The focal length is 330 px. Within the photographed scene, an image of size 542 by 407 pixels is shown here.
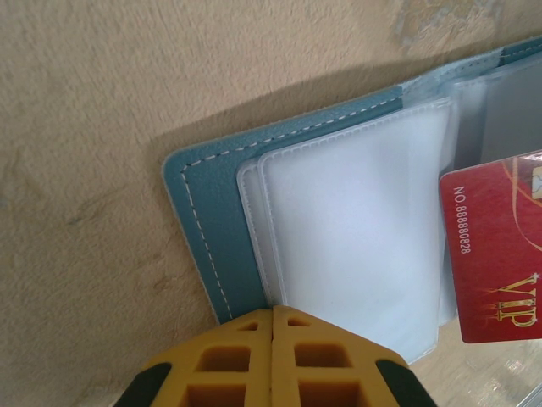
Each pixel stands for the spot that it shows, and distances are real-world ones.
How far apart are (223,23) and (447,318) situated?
0.442ft

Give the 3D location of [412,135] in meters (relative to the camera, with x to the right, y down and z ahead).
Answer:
(0.038, -0.017, 0.086)

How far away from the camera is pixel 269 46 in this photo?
6.8cm

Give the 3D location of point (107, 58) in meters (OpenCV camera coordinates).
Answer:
(-0.028, -0.025, 0.057)

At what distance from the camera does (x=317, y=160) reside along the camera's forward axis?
0.253 ft

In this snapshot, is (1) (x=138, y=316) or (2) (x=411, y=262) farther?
(2) (x=411, y=262)

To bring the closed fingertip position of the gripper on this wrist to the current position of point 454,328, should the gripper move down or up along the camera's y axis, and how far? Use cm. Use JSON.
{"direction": "down", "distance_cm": 2.6}

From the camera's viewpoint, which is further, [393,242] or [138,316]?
[393,242]

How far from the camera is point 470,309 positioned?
0.118 metres

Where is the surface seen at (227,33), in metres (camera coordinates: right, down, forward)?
(-0.008, -0.033, 0.064)

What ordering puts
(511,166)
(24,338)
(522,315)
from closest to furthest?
(24,338), (511,166), (522,315)

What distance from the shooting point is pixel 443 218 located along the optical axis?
103mm

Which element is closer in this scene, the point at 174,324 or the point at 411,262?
the point at 174,324

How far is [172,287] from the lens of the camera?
7.9cm

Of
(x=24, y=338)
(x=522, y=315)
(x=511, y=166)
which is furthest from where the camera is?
(x=522, y=315)

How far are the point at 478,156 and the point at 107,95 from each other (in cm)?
10.5

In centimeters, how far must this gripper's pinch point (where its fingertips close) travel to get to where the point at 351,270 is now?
2.7

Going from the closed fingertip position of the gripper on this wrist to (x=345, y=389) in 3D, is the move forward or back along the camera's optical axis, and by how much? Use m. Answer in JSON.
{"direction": "back", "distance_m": 0.034}

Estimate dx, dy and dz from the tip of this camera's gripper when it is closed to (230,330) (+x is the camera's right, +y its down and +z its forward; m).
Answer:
(-0.009, -0.004, -0.017)

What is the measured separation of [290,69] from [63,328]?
7.5cm

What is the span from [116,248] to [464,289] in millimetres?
112

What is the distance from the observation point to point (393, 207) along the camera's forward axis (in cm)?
9.3

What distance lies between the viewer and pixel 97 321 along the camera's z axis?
7.3cm

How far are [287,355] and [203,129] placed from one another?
0.161 feet

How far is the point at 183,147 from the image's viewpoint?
0.222 feet

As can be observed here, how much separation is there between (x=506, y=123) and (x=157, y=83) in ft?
0.331

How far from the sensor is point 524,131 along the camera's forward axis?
100mm
